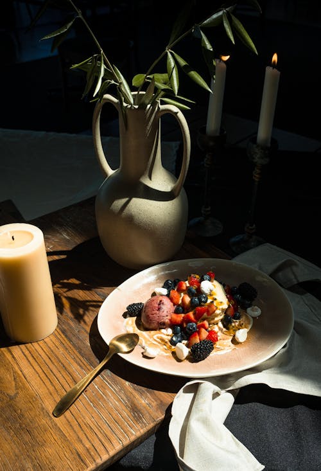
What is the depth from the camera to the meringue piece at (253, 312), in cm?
77.1
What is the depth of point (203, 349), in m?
0.684
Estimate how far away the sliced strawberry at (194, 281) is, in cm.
78.1
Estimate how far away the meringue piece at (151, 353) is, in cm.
68.6
